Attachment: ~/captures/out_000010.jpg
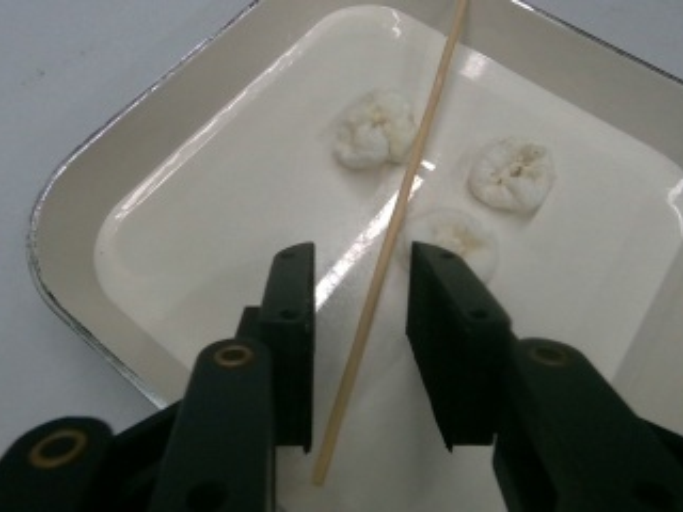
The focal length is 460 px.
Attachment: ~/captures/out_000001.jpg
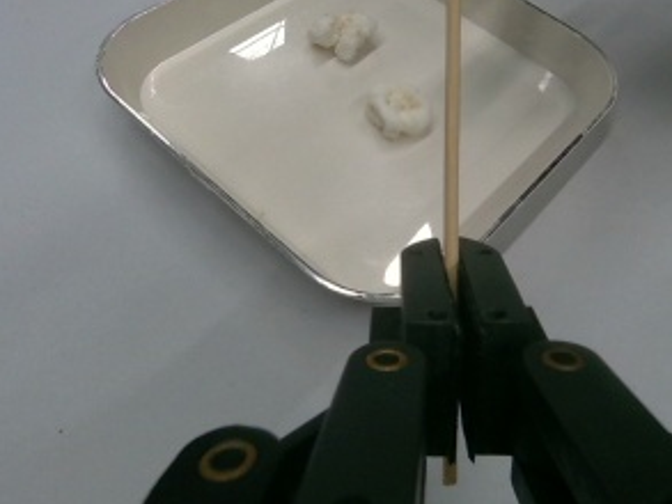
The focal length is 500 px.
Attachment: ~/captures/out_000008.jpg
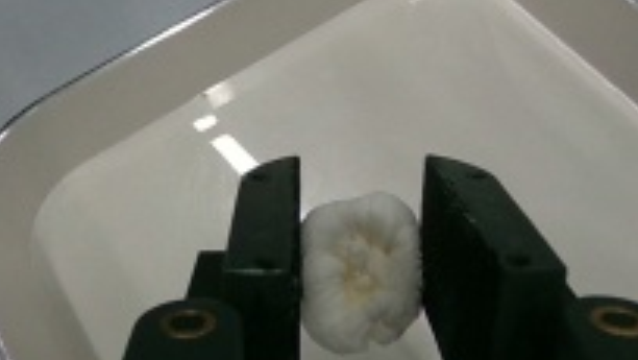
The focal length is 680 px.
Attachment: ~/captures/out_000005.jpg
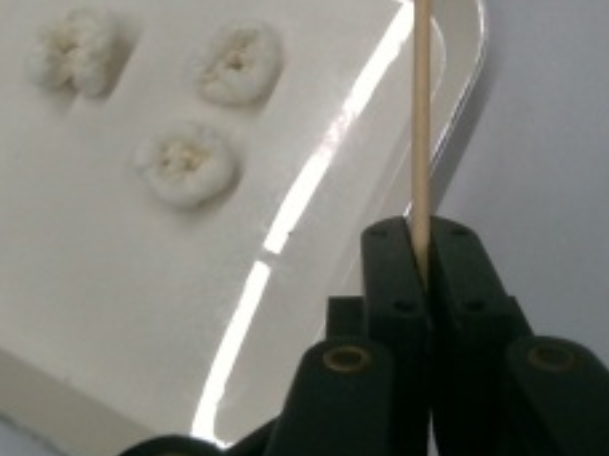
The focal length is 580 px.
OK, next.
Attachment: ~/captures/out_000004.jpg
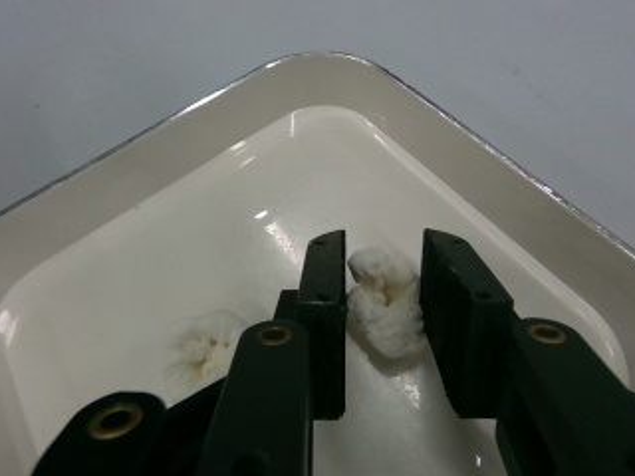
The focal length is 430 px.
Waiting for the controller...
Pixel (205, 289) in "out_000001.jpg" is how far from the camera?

15.8 cm.

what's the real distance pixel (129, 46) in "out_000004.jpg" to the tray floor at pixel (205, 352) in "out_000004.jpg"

15.1 cm.

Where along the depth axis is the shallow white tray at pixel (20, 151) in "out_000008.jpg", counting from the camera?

14.6 cm.

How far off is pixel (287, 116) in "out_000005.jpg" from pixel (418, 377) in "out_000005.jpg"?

9.9 cm.

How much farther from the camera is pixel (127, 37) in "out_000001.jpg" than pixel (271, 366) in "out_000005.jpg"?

4.0 cm.

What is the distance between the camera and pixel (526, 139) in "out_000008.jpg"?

15.5 cm.

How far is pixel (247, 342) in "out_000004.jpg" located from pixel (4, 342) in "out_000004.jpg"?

9.7 cm.

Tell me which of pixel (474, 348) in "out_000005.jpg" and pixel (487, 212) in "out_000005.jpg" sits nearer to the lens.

Pixel (474, 348) in "out_000005.jpg".

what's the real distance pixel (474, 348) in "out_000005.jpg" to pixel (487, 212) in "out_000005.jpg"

8.3 cm.

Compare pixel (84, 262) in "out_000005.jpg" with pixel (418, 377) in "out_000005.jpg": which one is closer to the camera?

Pixel (418, 377) in "out_000005.jpg".

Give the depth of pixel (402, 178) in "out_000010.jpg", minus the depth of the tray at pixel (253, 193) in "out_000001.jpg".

-3.8 cm.

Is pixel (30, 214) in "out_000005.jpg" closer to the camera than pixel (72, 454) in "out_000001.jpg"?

No.

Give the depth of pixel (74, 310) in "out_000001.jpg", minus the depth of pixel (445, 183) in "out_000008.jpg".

6.4 cm.

